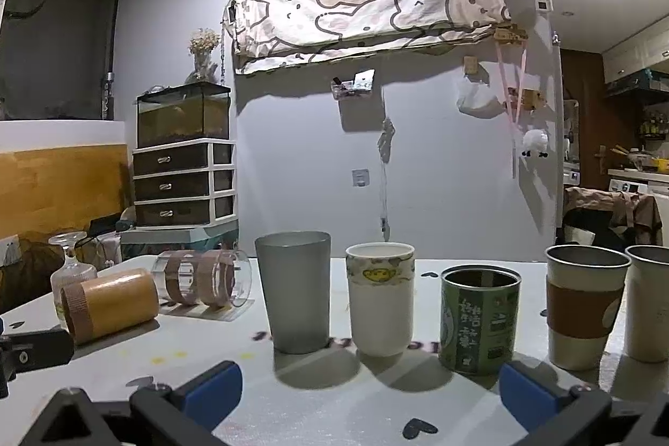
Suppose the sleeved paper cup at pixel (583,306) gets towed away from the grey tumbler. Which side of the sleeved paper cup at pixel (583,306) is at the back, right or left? left
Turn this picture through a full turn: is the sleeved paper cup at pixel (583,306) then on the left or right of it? right
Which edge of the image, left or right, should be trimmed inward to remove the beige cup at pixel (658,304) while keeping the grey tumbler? right
